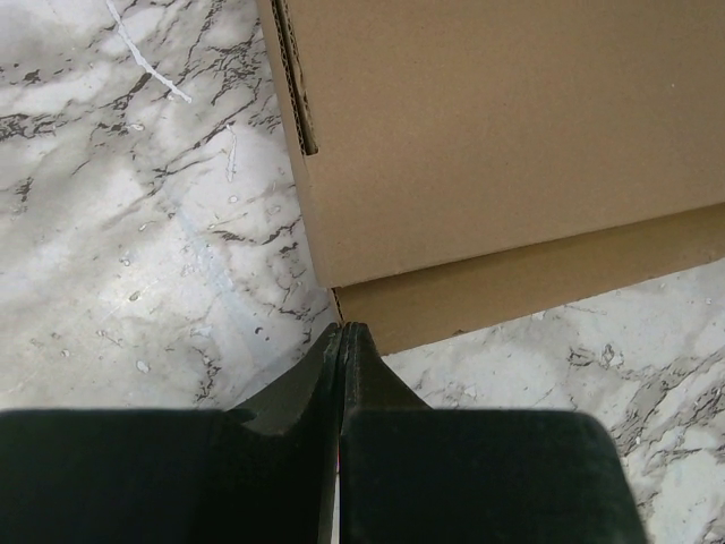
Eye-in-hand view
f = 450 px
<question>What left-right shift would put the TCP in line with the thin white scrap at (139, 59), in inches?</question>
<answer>Best guess: 2.7 in left.</answer>
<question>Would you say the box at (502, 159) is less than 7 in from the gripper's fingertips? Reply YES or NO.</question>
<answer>YES</answer>
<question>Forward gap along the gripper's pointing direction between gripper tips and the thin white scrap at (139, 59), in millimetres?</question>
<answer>About 70 mm along the axis.</answer>
